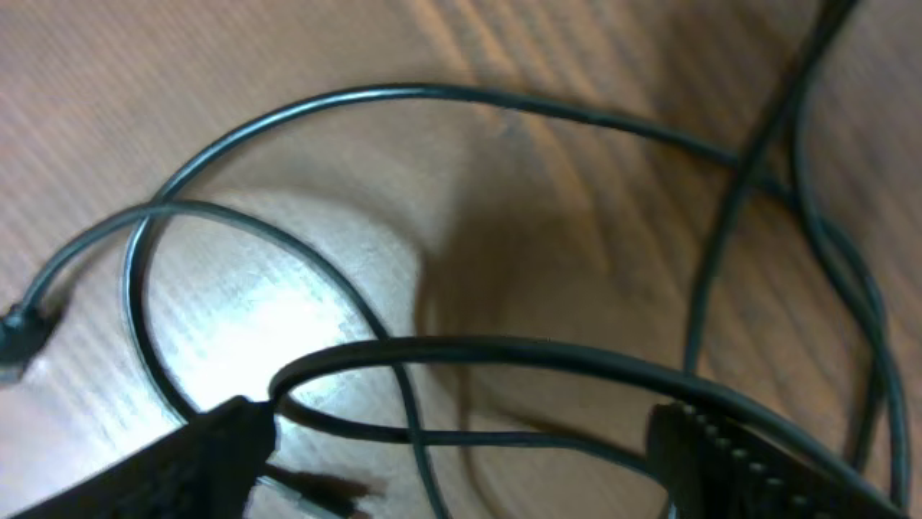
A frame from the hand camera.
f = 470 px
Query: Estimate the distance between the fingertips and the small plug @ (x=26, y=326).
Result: 6 inches
